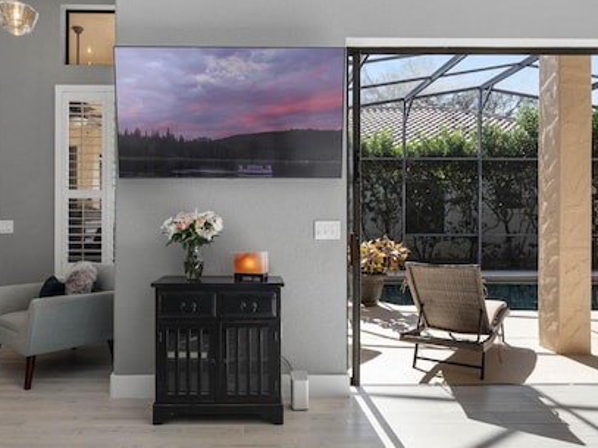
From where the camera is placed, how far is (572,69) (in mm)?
5054

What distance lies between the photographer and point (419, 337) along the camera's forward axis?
4.38 metres

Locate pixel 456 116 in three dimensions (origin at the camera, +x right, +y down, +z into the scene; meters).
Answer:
(2.88, -1.97, 10.40)

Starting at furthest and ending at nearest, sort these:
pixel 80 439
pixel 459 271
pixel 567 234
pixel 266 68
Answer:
1. pixel 567 234
2. pixel 459 271
3. pixel 266 68
4. pixel 80 439

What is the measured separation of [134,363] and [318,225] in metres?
1.55

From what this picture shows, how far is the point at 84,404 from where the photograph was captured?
345cm

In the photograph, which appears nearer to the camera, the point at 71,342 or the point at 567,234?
the point at 71,342

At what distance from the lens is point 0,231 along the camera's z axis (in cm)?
485

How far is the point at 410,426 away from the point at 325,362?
29.2 inches

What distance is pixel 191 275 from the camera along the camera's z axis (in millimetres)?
3383

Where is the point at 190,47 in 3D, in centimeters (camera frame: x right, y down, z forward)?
(-70, -112, 349)

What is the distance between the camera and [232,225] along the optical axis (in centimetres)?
370

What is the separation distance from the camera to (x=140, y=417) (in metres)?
3.25

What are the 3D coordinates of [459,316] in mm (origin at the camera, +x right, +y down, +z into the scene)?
(1237, 721, 4367)

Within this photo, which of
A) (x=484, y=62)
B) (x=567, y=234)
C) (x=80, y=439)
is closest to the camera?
(x=80, y=439)

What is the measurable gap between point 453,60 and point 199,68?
5.01 m

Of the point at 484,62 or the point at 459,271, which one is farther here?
the point at 484,62

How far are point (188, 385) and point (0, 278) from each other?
268cm

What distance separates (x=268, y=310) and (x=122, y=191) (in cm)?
129

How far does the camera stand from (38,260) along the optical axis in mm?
4882

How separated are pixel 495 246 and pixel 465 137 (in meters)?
2.06

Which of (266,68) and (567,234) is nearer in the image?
(266,68)

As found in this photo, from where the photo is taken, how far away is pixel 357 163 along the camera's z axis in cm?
394
